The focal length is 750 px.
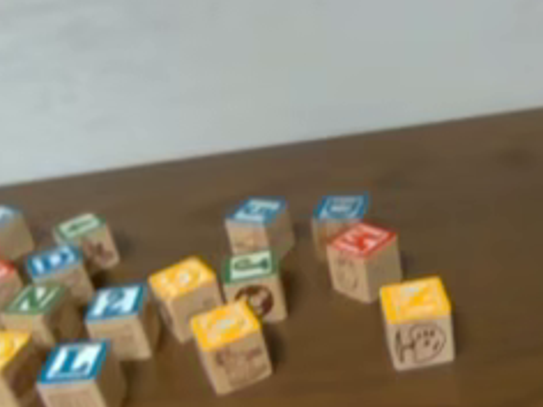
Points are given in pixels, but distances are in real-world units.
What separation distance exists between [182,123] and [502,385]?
38.0 centimetres

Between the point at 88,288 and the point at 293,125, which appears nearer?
the point at 88,288

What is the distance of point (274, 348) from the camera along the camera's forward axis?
0.387 metres

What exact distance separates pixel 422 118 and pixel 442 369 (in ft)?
1.012

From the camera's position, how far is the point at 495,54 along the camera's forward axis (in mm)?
585

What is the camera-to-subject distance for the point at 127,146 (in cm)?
64.5

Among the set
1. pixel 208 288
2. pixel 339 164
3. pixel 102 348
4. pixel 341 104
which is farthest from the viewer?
pixel 341 104

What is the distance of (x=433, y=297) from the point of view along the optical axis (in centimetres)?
34.6

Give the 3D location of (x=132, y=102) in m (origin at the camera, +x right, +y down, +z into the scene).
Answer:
(-0.112, -0.082, 0.627)

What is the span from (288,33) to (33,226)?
24.6cm

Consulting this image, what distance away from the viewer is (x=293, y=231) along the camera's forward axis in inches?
19.45

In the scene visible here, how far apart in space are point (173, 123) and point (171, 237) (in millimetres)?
144

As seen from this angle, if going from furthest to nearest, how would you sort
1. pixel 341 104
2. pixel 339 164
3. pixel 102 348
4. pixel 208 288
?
pixel 341 104
pixel 339 164
pixel 208 288
pixel 102 348

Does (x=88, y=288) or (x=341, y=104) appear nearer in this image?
(x=88, y=288)

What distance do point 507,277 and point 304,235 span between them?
137 mm

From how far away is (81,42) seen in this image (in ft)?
1.989

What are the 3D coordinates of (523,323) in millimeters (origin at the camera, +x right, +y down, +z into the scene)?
(127, 60, 365)

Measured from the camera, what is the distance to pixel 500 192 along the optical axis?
0.489 m

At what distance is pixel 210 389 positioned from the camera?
36.9cm

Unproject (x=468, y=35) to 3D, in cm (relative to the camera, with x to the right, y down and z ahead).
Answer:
(15.4, -12.9, 58.0)

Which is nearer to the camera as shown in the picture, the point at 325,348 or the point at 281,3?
the point at 325,348

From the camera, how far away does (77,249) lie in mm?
463
